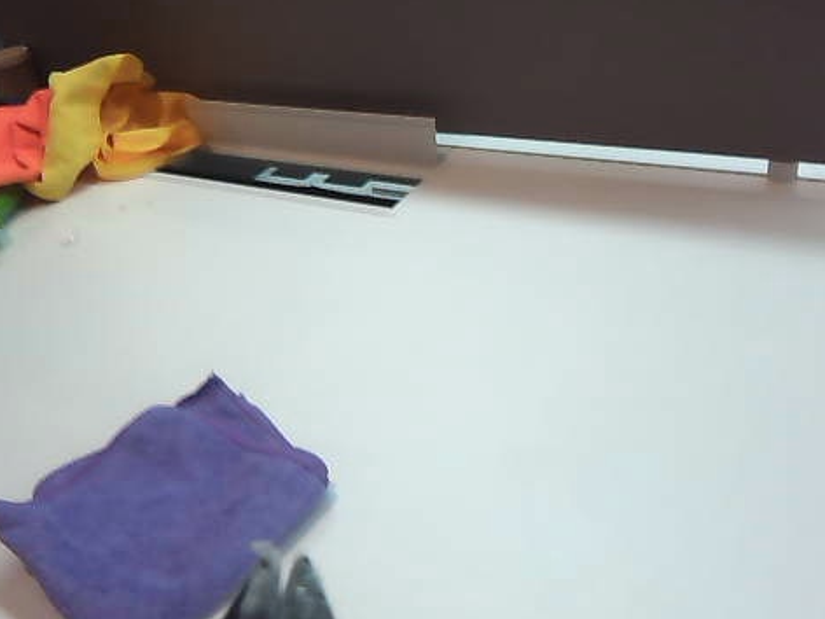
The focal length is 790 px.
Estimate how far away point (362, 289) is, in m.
0.663
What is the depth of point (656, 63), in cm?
67.7
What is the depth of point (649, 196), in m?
0.706
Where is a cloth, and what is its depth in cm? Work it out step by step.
Pixel: (163, 516)
Endpoints: (51, 601), (271, 423)
Apparent size = sqrt((271 - 51)**2 + (601 - 423)**2) = 283 px
Real size ~ 16.6 cm
Distance = focal length * real size / apparent size = 790 * 16.6 / 283 = 46.3 cm
